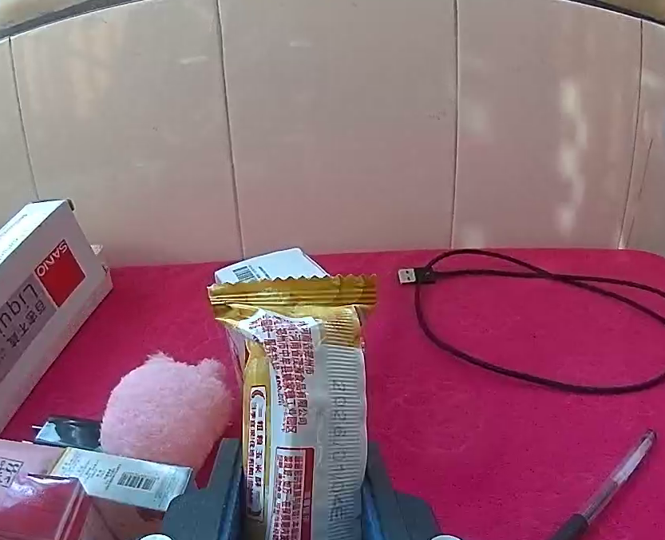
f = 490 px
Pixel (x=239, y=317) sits 4in from the camera.
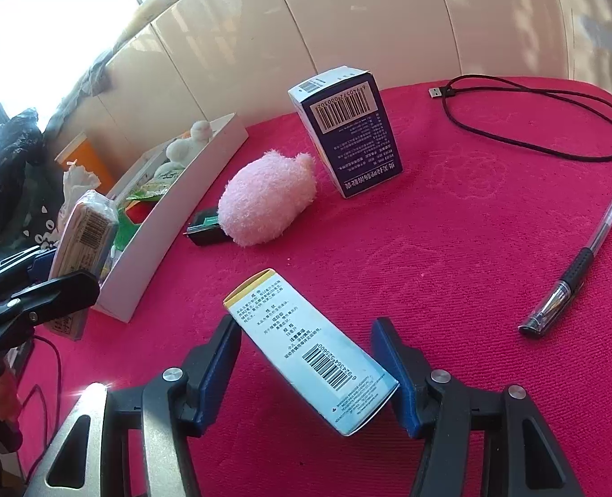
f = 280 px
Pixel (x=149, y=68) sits 13in from the camera.
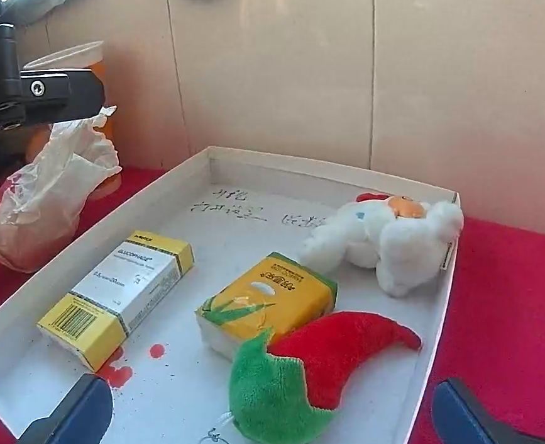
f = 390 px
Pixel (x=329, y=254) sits 10in from the camera.
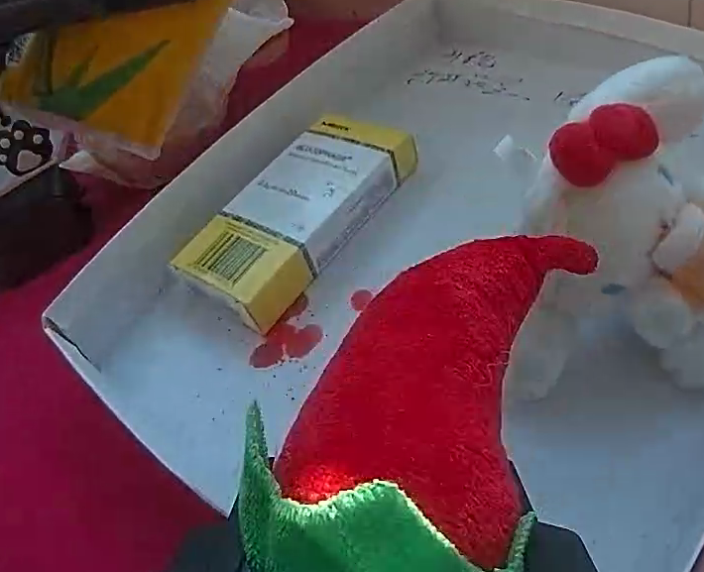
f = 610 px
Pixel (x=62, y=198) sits 12in from the camera.
